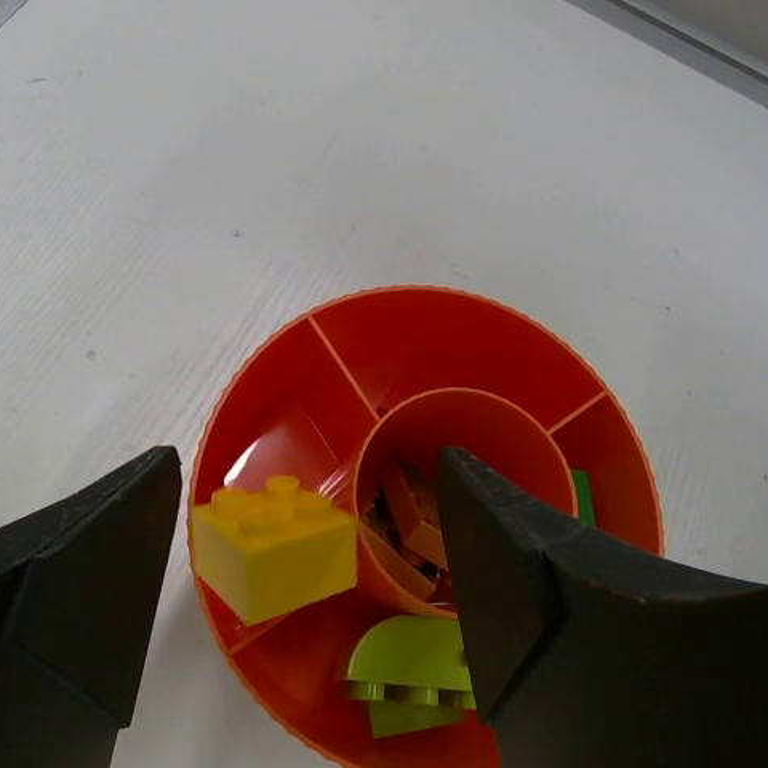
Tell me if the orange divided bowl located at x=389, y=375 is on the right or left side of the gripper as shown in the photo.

right

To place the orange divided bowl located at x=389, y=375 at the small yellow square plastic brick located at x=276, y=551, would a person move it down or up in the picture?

down

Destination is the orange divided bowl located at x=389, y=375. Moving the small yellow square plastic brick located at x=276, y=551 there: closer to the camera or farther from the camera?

farther

